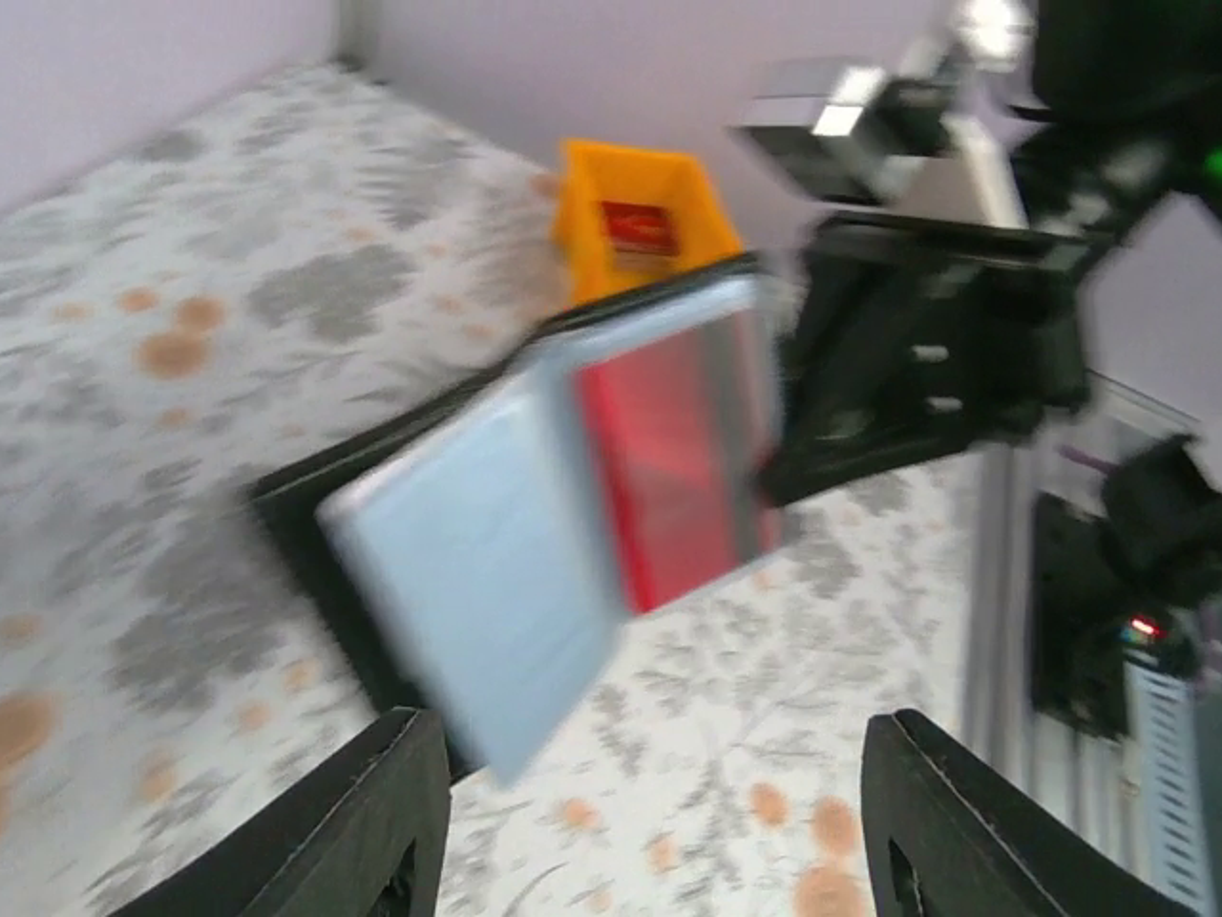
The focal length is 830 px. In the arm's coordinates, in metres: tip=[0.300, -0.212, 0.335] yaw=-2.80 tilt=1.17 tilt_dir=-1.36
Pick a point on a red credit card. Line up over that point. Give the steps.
Red credit card: at (676, 396)
Going straight down, the gripper lands: below the picture
Error right in the picture: about 0.025 m
Error up in the picture: about 0.129 m
Picture right, in the arm's axes = (cos(yaw), sin(yaw)) = (cos(-2.80), sin(-2.80)) = (-0.942, -0.335)
Picture up, in the arm's axes = (-sin(yaw), cos(yaw)) = (0.335, -0.942)
Move = error right * picture right + error up * picture up = 0.025 * (-0.942, -0.335) + 0.129 * (0.335, -0.942) = (0.020, -0.130) m
Goal = tip + move = (0.300, -0.212) + (0.020, -0.130) = (0.320, -0.342) m
Length of the move = sqrt(0.020^2 + (-0.130)^2) = 0.132 m
Lined up before moving (within 0.02 m)? 0.132 >= 0.02, so no
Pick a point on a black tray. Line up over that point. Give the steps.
Black tray: at (287, 495)
Going straight down, the gripper lands: below the picture
Error right in the picture: about -0.064 m
Error up in the picture: about 0.071 m
Picture right, in the arm's axes = (cos(yaw), sin(yaw)) = (cos(-2.80), sin(-2.80)) = (-0.942, -0.335)
Picture up, in the arm's axes = (-sin(yaw), cos(yaw)) = (0.335, -0.942)
Move = error right * picture right + error up * picture up = -0.064 * (-0.942, -0.335) + 0.071 * (0.335, -0.942) = (0.084, -0.045) m
Goal = tip + move = (0.300, -0.212) + (0.084, -0.045) = (0.384, -0.257) m
Length of the move = sqrt(0.084^2 + (-0.045)^2) = 0.095 m
Lined up before moving (within 0.02 m)? 0.095 >= 0.02, so no
